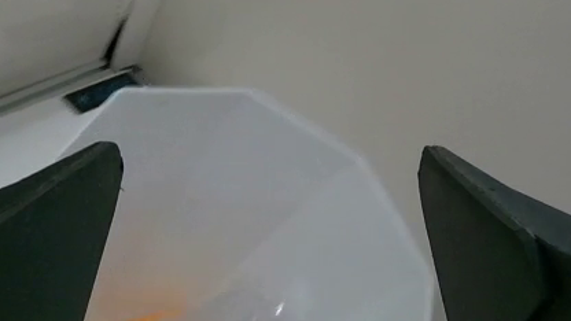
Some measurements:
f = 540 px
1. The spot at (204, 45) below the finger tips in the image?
Nope.
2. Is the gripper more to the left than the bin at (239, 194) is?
nope
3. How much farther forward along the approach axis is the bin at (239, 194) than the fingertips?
Estimated 11.2 cm.
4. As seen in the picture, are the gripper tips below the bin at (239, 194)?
Nope.
